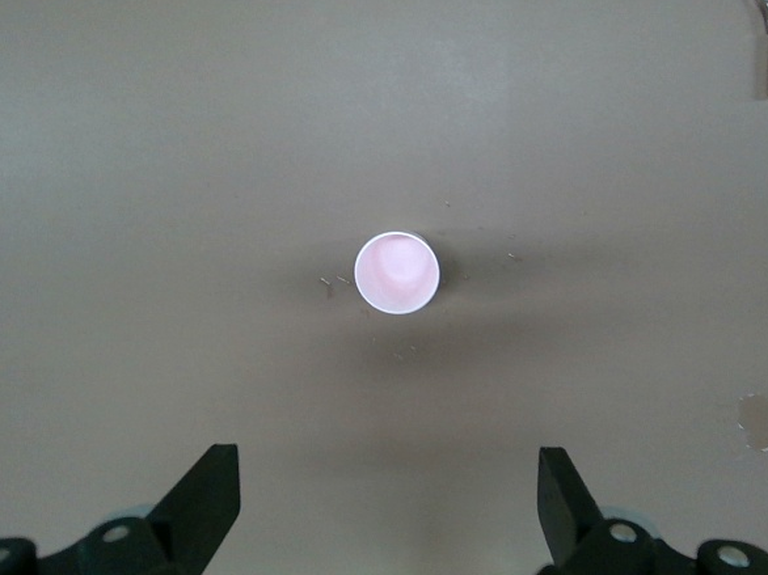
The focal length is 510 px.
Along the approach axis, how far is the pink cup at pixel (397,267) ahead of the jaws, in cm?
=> 36.2 cm
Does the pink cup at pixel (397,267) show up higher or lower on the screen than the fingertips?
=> higher
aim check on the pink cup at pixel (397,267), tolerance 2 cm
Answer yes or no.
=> no
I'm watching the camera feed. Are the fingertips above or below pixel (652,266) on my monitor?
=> below
